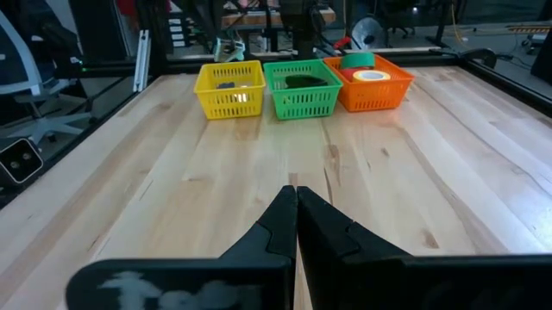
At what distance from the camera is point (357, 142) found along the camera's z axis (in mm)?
388

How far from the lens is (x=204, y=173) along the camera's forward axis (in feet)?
1.128

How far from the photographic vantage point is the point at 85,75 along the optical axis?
0.711m

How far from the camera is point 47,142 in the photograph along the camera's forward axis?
2.062m

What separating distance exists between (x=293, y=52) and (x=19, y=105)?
2.596m

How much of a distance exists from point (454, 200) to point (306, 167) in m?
0.161

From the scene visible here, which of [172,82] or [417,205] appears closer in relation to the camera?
[417,205]

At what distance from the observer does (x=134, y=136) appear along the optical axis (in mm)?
430

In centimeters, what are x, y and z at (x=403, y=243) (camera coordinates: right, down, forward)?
(11.3, 8.0, 24.7)

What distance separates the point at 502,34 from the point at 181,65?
5.054 meters

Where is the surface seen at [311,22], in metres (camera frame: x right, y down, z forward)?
(0.083, -0.292, 0.627)

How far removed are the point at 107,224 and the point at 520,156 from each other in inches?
18.95

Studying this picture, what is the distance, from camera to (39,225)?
0.283 meters

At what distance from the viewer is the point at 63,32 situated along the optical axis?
0.676m

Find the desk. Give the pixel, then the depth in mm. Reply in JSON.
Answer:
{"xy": [361, 181], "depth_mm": 319}

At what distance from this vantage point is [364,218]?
0.895ft

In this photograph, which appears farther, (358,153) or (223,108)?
(223,108)

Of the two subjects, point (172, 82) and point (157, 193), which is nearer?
point (157, 193)
